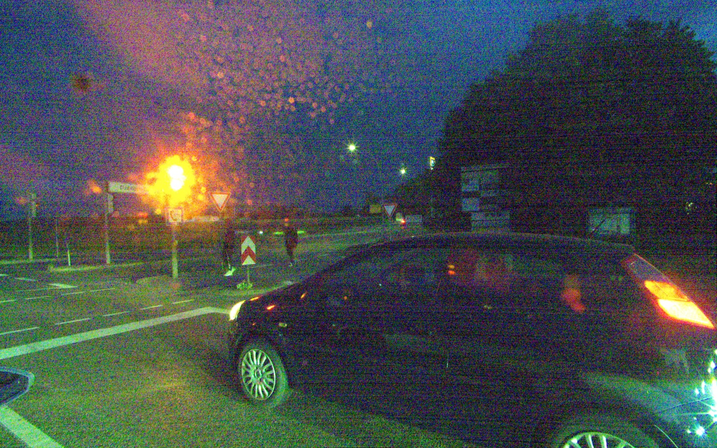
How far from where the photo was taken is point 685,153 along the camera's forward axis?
1803 centimetres

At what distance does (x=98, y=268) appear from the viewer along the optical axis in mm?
15724

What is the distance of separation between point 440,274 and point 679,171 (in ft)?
80.0

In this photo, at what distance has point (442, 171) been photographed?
26284mm

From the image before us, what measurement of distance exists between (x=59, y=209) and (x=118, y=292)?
82.5ft

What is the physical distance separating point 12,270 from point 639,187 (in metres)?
27.9

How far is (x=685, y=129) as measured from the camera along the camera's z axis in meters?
17.0

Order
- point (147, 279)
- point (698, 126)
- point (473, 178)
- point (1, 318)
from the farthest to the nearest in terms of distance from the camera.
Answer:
1. point (473, 178)
2. point (698, 126)
3. point (147, 279)
4. point (1, 318)

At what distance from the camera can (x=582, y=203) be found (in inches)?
705

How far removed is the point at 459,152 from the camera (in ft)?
87.1

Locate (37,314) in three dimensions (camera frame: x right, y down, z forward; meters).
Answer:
(-5.97, 1.50, 6.82)

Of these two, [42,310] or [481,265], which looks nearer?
[481,265]

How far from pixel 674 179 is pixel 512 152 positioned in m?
8.60

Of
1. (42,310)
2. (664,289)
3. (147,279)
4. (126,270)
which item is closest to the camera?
(664,289)

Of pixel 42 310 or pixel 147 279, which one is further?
pixel 147 279

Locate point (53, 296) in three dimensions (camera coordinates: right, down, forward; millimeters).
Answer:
(-7508, 1542, 9009)

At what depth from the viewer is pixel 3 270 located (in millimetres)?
15029

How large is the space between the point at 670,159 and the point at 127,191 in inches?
1057

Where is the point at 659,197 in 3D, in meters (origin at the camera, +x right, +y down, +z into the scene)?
(16.28, -1.73, 19.87)

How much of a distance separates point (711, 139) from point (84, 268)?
91.9ft

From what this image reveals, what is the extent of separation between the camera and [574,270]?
215cm

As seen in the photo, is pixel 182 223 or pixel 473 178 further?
pixel 473 178

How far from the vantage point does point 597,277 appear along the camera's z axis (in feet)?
6.42
